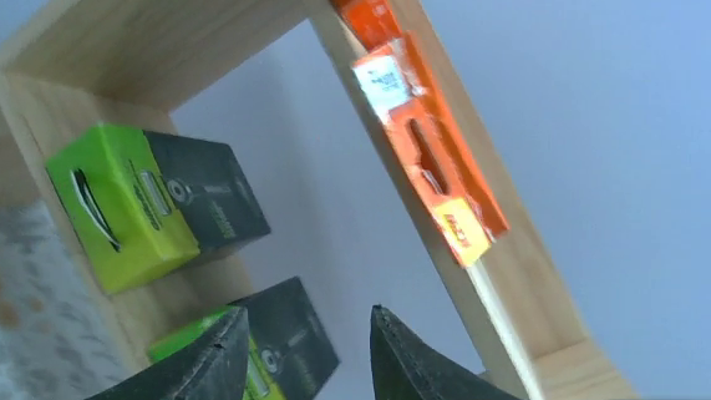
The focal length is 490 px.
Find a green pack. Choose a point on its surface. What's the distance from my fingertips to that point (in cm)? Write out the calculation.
Where the fingertips would meet: pixel (308, 317), depth: about 14.9 cm
Green pack: pixel (156, 202), depth: about 33.1 cm
Forward = object depth - fingertip depth = 33.1 - 14.9 = 18.2 cm
Right of the fingertips: about -10.5 cm
Down from the fingertips: about -5.4 cm
Straight-line distance = sqrt(forward^2 + right^2 + down^2) = sqrt(18.2^2 + (-10.5)^2 + (-5.4)^2) = 21.7 cm
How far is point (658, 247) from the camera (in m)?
0.52
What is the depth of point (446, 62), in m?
0.42
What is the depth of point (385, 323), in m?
0.13
